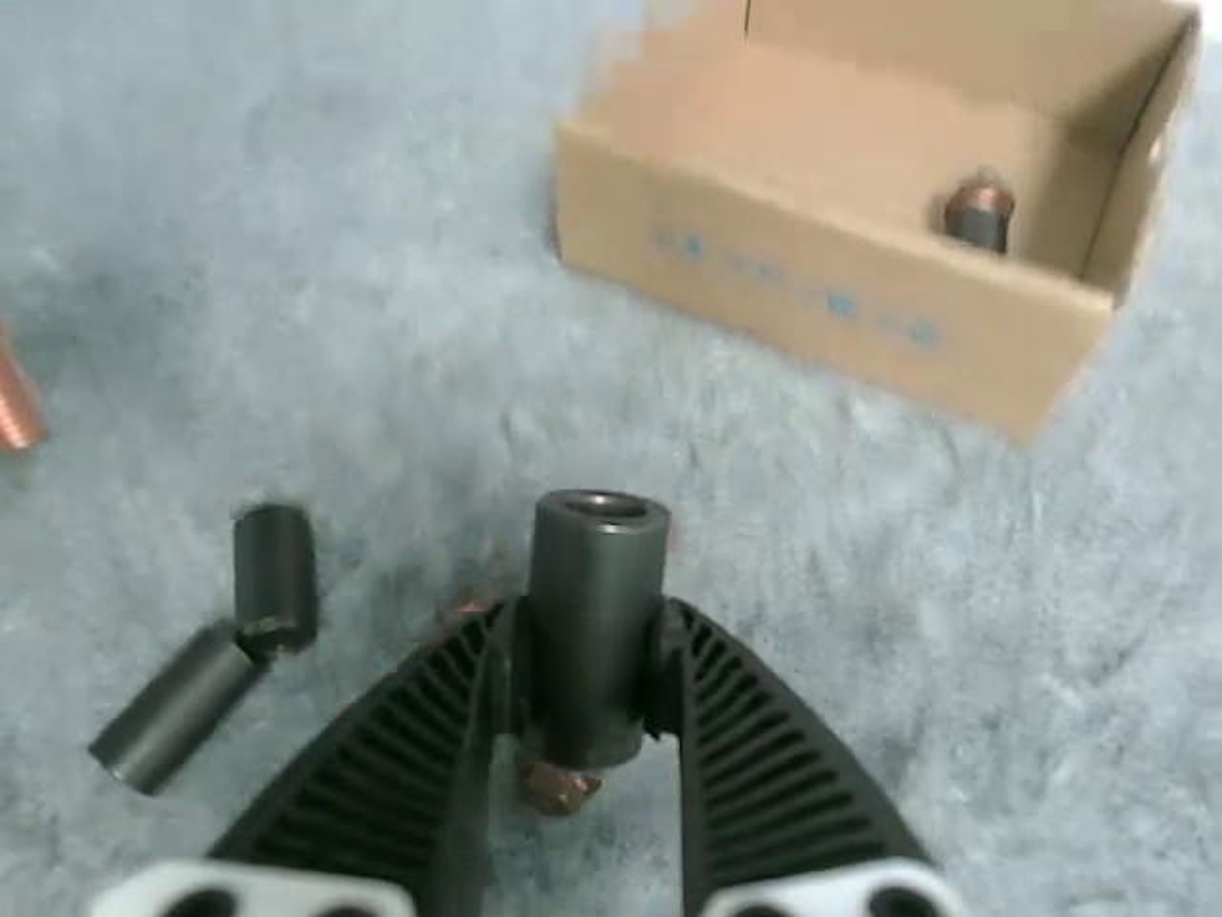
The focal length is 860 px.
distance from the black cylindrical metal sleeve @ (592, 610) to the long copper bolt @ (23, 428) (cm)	10
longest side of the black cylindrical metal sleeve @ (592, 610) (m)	0.04
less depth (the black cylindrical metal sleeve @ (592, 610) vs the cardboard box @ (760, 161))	black cylindrical metal sleeve
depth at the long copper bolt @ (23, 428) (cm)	14
